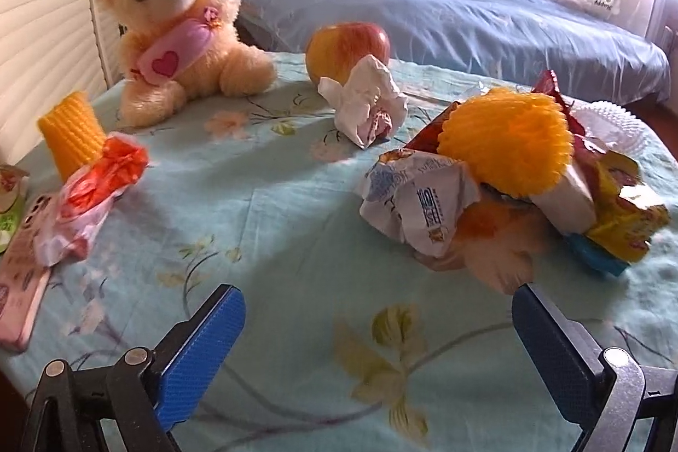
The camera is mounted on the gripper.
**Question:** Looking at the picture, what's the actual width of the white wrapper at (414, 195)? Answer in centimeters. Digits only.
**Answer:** 5.7

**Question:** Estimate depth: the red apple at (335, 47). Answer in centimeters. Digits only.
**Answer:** 31.3

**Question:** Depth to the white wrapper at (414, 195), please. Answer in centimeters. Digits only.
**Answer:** 18.1

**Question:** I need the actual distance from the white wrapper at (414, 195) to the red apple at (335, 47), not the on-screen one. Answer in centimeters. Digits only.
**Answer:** 20.5

